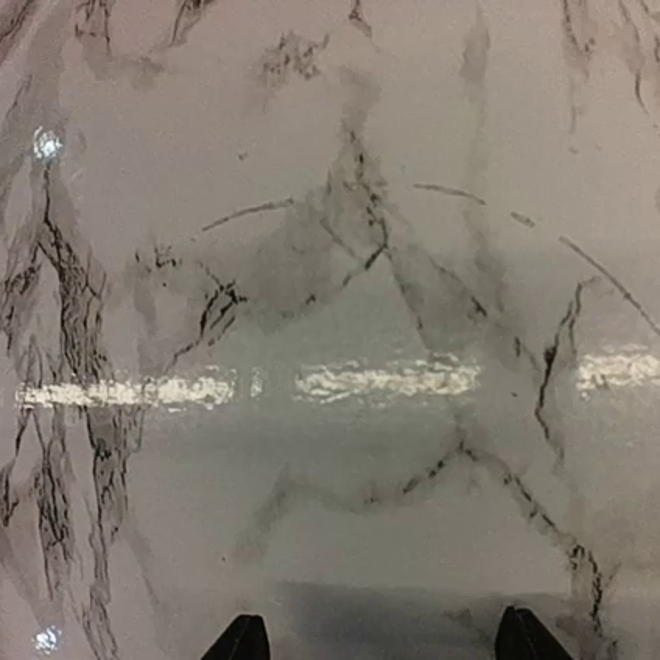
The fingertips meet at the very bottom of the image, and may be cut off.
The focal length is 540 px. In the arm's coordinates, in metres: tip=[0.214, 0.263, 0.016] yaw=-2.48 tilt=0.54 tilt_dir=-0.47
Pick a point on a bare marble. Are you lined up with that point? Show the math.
Bare marble: at (366, 322)
Spot straight below the gripper: (394, 625)
Offset right in the picture ≈ -0.005 m
Offset up in the picture ≈ 0.061 m
Picture right, in the arm's axes = (cos(yaw), sin(yaw)) = (cos(-2.48), sin(-2.48)) = (-0.789, -0.614)
Picture up, in the arm's axes = (-sin(yaw), cos(yaw)) = (0.614, -0.789)
Move = offset right × picture right + offset up × picture up = -0.005 × (-0.789, -0.614) + 0.061 × (0.614, -0.789) = (0.041, -0.045) m
New position = tip + move = (0.214, 0.263) + (0.041, -0.045) = (0.255, 0.218) m
Distance to move = √(0.041² + (-0.045)²) = 0.061 m
Lined up (within 0.02 m)? 0.061 ≥ 0.02, so no
